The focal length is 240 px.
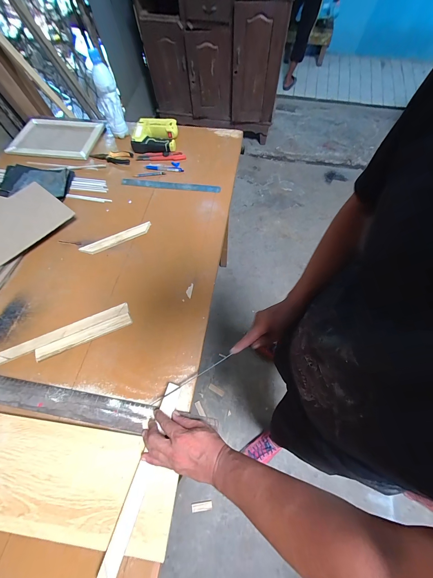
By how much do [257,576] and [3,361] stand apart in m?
1.26

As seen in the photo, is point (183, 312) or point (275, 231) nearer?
point (183, 312)

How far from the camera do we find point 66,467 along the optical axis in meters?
0.42

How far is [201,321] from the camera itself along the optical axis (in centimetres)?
56.0

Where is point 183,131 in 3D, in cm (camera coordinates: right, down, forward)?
(-12.0, -57.5, 85.6)

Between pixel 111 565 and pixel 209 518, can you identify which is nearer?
pixel 111 565

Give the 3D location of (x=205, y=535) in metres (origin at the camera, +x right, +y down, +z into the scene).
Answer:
(-0.045, 1.030, 0.982)

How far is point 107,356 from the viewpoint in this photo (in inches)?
20.45

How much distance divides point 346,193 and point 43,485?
7.143ft

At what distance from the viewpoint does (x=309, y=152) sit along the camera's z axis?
207.7 cm

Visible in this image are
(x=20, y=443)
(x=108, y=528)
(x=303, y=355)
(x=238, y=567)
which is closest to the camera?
(x=303, y=355)

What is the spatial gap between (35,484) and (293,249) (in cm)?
160.0

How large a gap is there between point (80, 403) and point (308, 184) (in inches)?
81.03

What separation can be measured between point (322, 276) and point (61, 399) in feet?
1.86

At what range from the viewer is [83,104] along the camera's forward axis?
1025 millimetres

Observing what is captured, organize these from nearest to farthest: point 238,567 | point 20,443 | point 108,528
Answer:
point 108,528 < point 20,443 < point 238,567

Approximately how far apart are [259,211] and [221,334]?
1.01m

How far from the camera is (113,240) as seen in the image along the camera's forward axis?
650mm

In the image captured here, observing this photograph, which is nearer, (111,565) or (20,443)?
(111,565)

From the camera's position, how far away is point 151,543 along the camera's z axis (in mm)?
374

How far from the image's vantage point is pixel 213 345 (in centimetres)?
131.2

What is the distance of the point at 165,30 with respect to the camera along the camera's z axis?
1.51 m

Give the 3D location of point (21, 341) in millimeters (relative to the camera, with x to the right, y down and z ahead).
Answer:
(-442, 120, 533)
